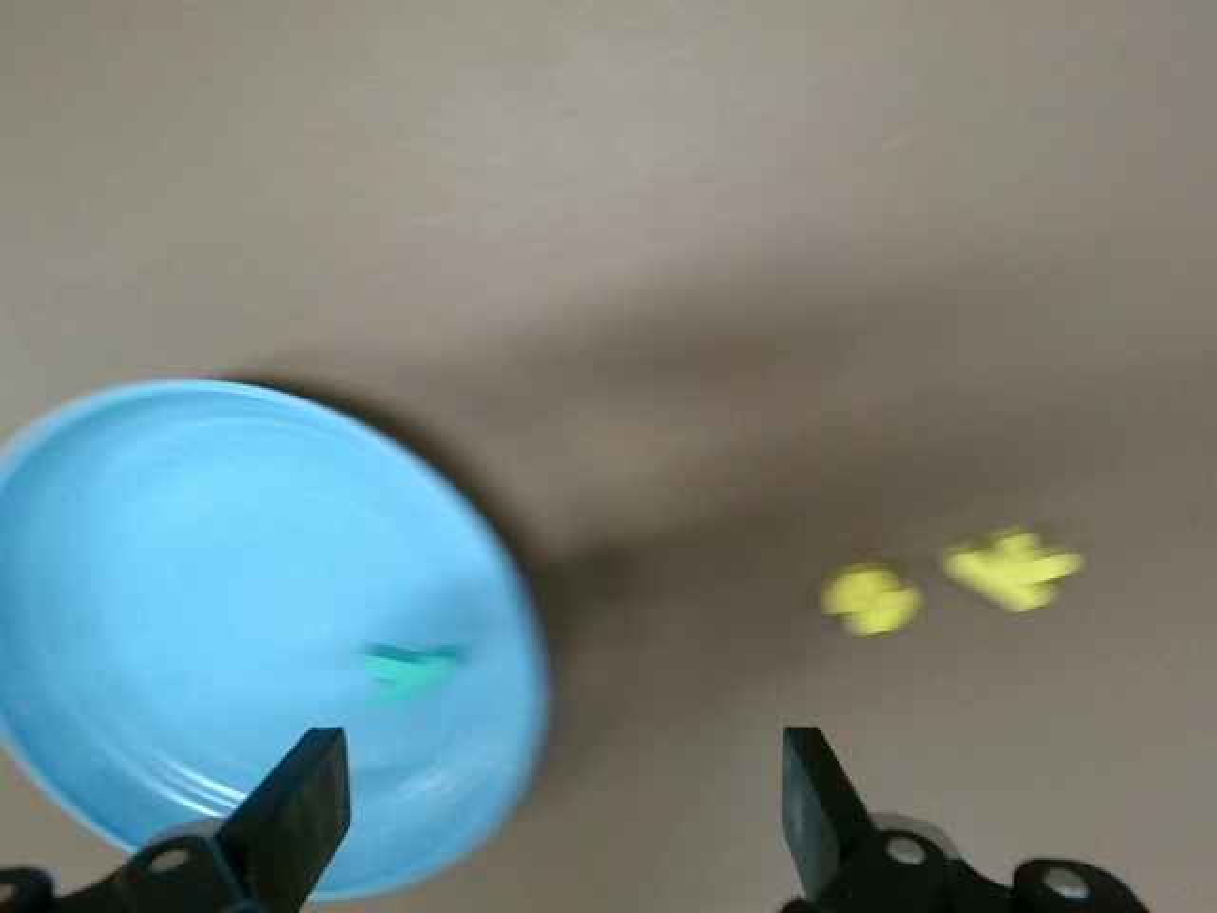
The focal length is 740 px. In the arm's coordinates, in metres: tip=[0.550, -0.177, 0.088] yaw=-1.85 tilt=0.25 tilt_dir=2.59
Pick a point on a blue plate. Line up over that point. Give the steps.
Blue plate: at (238, 571)
Spot straight below the gripper: (602, 557)
Gap right in the picture ≈ -0.126 m
Gap up in the picture ≈ -0.003 m
Picture right, in the arm's axes = (cos(yaw), sin(yaw)) = (cos(-1.85), sin(-1.85)) = (-0.276, -0.961)
Picture up, in the arm's axes = (-sin(yaw), cos(yaw)) = (0.961, -0.276)
Move = gap right · picture right + gap up · picture up = -0.126 · (-0.276, -0.961) + (-0.003) · (0.961, -0.276) = (0.032, 0.122) m
New position = tip + move = (0.550, -0.177) + (0.032, 0.122) = (0.582, -0.055) m
Length of the move = √(0.032² + 0.122²) = 0.126 m
Already lined up (within 0.02 m)? 0.126 ≥ 0.02, so no
